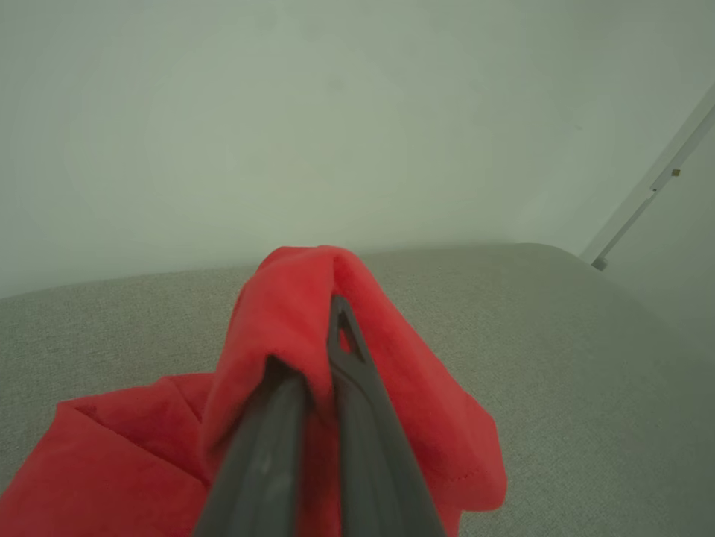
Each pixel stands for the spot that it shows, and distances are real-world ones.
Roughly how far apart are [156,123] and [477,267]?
0.414 meters

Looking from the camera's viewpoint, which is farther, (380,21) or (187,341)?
(380,21)

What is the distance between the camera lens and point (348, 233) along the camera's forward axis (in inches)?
19.55

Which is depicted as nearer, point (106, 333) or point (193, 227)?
point (106, 333)

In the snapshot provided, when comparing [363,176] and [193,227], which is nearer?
[193,227]

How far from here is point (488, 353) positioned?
0.381 metres

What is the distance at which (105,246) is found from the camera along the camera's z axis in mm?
365

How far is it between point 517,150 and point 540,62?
0.109 metres

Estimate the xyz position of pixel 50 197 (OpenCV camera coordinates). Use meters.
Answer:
(-0.278, -0.065, 0.314)

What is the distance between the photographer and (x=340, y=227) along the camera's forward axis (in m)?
0.486

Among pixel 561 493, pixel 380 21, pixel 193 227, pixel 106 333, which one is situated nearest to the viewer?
pixel 106 333

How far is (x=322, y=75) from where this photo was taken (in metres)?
0.357

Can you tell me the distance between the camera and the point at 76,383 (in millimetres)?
213

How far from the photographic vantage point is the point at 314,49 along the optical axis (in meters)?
0.338

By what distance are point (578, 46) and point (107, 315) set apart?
57.4 centimetres

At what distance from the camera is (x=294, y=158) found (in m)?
0.400

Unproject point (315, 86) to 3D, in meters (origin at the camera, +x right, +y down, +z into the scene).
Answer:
(-0.040, -0.174, 0.361)

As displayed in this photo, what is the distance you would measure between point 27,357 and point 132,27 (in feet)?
0.817

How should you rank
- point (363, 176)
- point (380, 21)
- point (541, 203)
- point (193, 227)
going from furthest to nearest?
point (541, 203) > point (363, 176) > point (193, 227) > point (380, 21)

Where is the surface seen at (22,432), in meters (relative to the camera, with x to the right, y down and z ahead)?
(-0.190, 0.093, 0.184)

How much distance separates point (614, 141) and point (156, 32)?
0.671 m

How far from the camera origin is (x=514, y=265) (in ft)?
1.818

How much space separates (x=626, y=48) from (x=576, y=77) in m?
0.083
